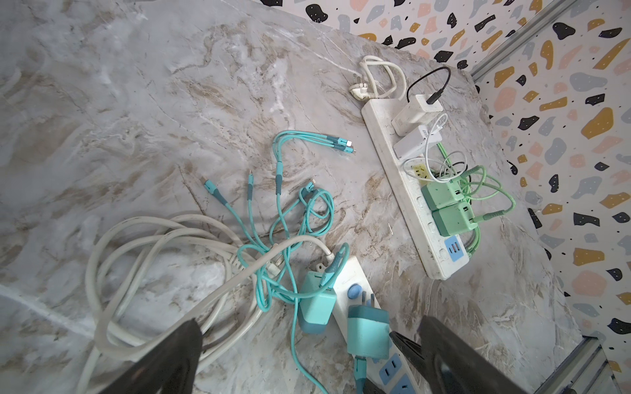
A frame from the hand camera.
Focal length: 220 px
[request] how much further does the gripper need to advance to be level with the long white power strip at <443, 255>
A) 4.8 inches
B) 8.3 inches
C) 1.6 inches
D) 2.7 inches
[reply] B
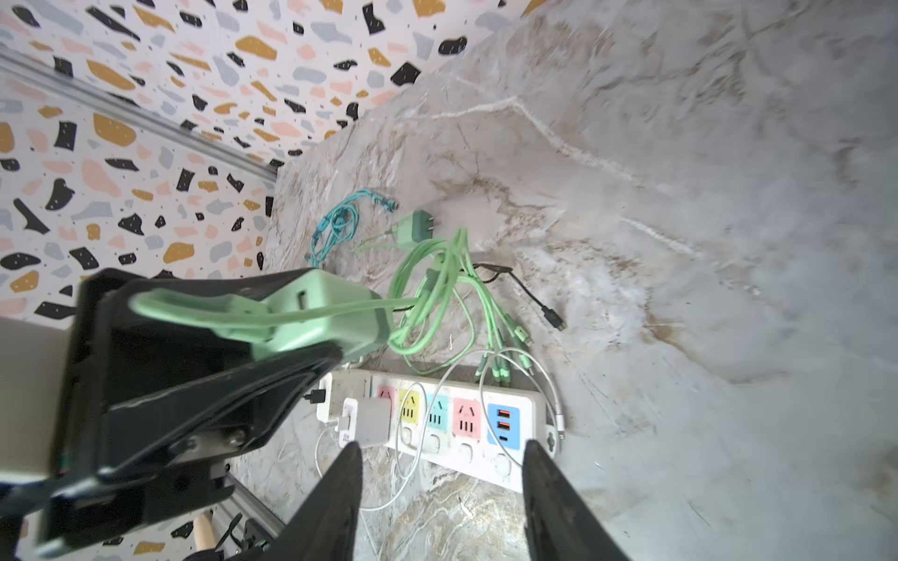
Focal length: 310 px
[request] how much further does the gripper need to advance to be level with the white plug at <363, 423>
A) 7.4 inches
B) 0.8 inches
C) 1.7 inches
D) 3.6 inches
[reply] A
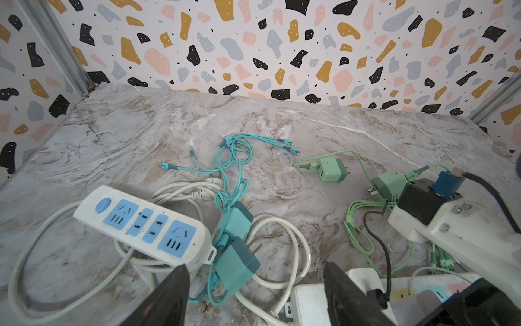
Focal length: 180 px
[request] how much further does the gripper need to advance to be level with the teal plug at <237, 264>
A) 1.7 inches
B) 3.3 inches
[reply] B
